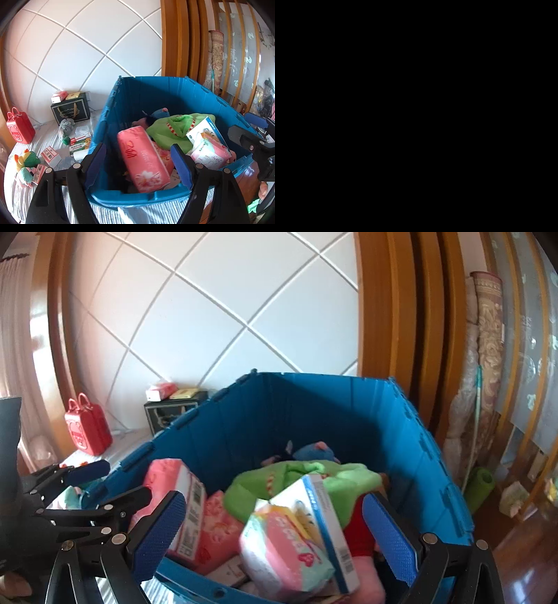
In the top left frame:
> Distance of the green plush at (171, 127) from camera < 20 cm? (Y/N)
N.
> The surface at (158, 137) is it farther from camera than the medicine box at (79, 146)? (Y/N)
N.
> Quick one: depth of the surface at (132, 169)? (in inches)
5.6
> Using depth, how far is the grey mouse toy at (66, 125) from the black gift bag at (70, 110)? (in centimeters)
12.1
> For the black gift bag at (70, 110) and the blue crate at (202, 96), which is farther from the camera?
black gift bag
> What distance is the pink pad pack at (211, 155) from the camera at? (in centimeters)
15.3
